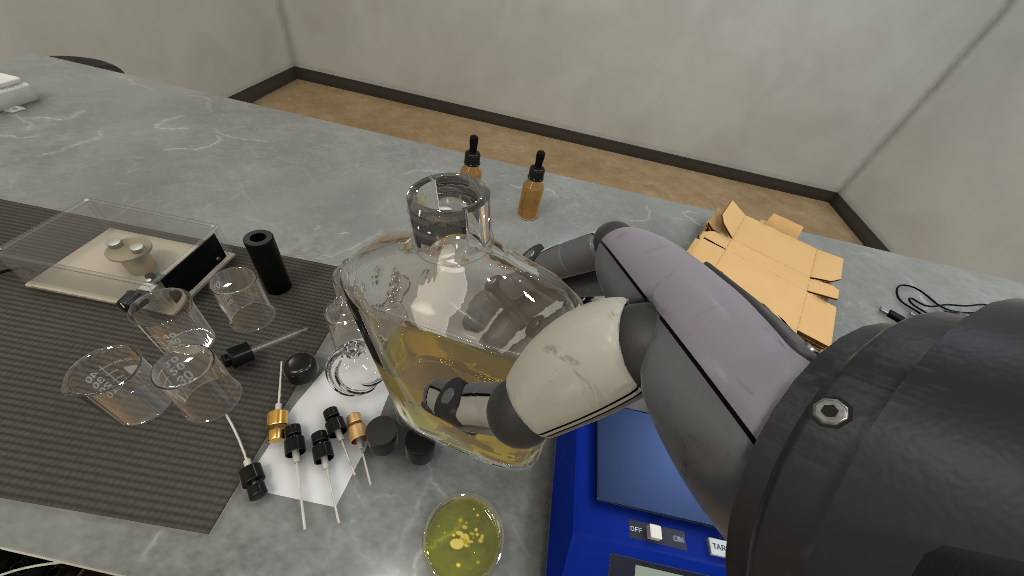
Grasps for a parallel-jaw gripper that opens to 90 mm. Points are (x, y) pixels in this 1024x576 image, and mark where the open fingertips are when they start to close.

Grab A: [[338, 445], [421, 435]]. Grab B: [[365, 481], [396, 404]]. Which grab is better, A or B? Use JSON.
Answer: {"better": "B", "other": "blocked"}

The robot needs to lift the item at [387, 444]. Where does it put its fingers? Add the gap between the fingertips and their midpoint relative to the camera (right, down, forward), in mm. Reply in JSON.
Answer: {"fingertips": [[382, 409], [383, 474]], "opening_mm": 57, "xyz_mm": [-114, 135, 327]}

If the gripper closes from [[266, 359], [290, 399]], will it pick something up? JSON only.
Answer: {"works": false, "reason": "slips"}

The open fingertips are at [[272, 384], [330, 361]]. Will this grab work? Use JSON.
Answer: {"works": true}

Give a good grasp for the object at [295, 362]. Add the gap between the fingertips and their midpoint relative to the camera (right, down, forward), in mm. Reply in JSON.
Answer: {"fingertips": [[273, 385], [329, 360]], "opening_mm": 50, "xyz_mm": [-204, 82, 360]}

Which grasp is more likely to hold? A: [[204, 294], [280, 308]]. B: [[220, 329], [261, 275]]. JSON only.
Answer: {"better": "A", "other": "blocked"}

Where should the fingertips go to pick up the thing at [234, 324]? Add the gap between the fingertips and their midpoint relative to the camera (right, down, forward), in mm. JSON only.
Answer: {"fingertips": [[206, 292], [280, 309]], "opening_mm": 76, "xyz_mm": [-274, 13, 376]}

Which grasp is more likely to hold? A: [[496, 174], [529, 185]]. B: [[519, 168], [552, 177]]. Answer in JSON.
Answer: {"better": "B", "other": "misses"}

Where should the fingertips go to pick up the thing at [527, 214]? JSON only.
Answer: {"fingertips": [[520, 167], [552, 176]]}

